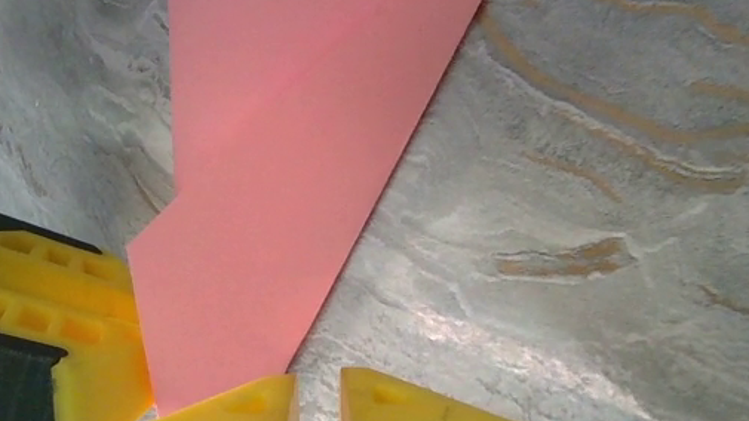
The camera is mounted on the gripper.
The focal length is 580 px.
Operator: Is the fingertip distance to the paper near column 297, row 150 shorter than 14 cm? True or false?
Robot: true
